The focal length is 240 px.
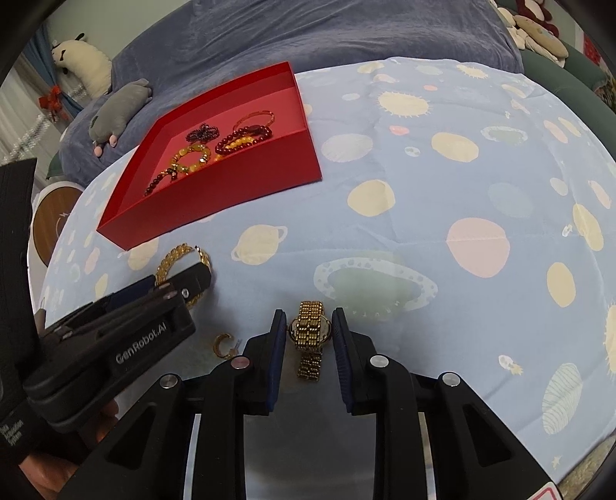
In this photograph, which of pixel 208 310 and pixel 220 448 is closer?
pixel 220 448

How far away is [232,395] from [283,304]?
0.09m

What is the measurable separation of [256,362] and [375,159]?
17.5cm

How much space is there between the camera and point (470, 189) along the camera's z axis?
0.15 meters

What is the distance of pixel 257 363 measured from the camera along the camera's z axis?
81mm

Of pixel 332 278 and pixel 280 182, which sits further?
pixel 280 182

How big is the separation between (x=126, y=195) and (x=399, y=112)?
338mm

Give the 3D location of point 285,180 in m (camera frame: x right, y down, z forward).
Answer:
(-0.019, -0.061, 0.180)

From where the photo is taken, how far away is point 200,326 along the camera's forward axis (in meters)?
0.15

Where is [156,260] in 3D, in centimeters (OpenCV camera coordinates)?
(-14.6, 0.2, 19.5)

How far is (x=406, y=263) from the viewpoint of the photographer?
5.37 inches

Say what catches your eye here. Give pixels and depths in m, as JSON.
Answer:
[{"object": "watch", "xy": [310, 333], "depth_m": 0.119}, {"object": "earring", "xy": [223, 344], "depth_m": 0.141}]

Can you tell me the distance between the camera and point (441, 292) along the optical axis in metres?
0.12

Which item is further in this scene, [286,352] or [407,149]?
[407,149]

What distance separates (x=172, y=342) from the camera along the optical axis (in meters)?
0.08

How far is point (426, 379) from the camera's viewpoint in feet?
0.24

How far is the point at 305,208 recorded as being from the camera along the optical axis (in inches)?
6.89

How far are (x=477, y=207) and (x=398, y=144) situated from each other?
90mm
